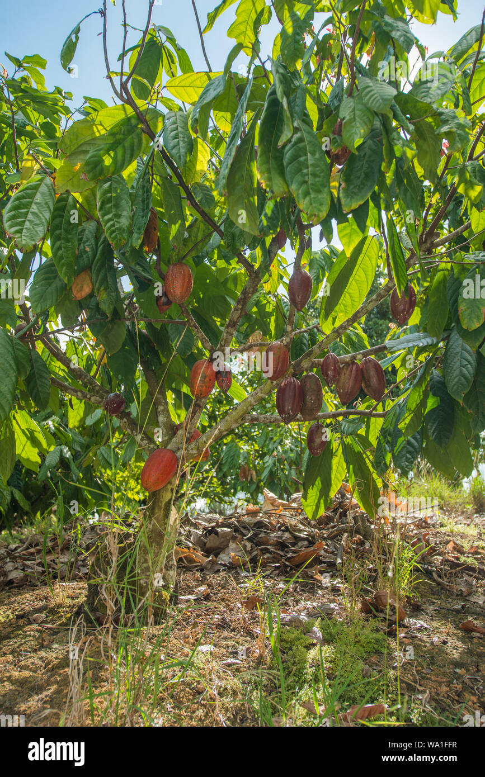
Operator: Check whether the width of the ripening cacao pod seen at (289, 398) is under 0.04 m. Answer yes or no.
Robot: No.
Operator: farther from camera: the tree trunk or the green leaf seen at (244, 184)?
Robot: The tree trunk.
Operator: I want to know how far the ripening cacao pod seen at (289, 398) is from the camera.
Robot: 2.1 m.
